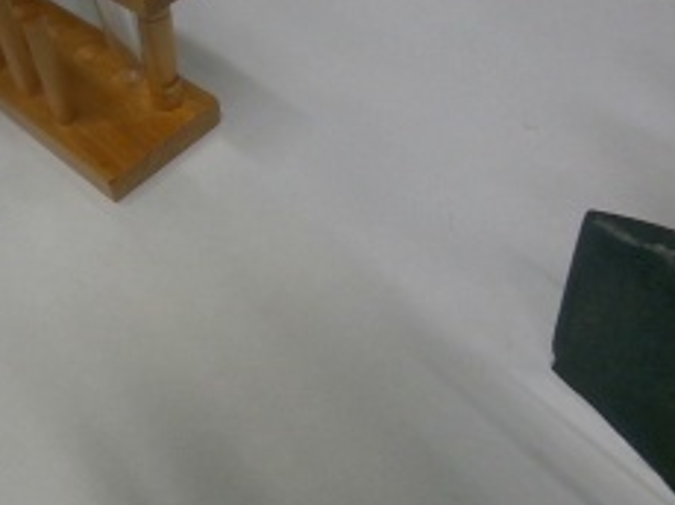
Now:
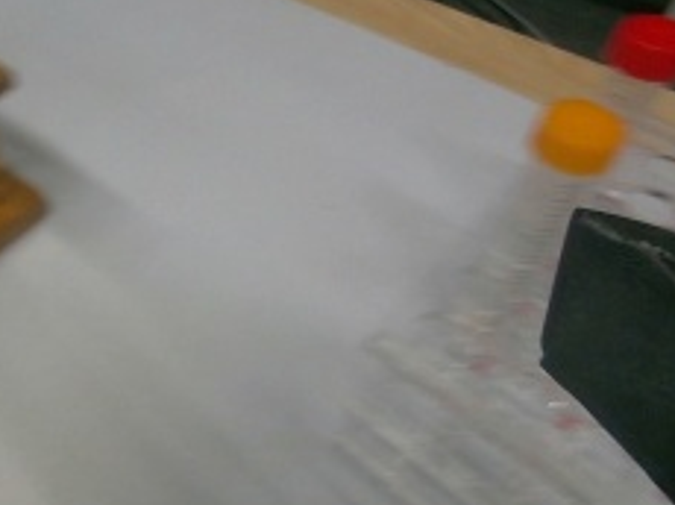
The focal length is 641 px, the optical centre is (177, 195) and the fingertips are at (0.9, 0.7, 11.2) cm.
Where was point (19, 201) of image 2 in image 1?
[195, 105]
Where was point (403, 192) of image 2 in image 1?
[612, 114]
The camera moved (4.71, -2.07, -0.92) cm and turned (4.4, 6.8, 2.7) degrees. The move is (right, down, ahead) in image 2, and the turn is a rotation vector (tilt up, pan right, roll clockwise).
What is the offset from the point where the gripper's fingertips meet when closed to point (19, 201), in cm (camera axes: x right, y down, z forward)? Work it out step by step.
In image 1: (195, 105)
Lens distortion: small
Without the rotation = (195, 105) rotated by (-4.4, -6.8, -2.7) degrees = (116, 156)
Parallax in x = 116 - 19 = 97 px
Pixels from centre = 116 - 177 = -61 px
Depth = (focal length * move right - pixels from centre * move ahead) / parallax = (641 * 4.71 - (-61) * (-0.92)) / 97 = (3019.11 - 56.12) / 97 = 2962.99 / 97 = 30.5 cm
Right of the camera = (x - centre x) * depth / focal length = (19 - 177) * 30.5 / 641 = -7.5 cm
Down from the camera = (y - centre y) * depth / focal length = (201 - 195) * 30.5 / 641 = 0.3 cm
From the fingertips = (right, down, depth) - fingertips = (-7.5, 0.3, 30.5) - (0.9, 0.7, 11.2) = (-8.4, -0.4, 19.3) cm
Between the fingers? no
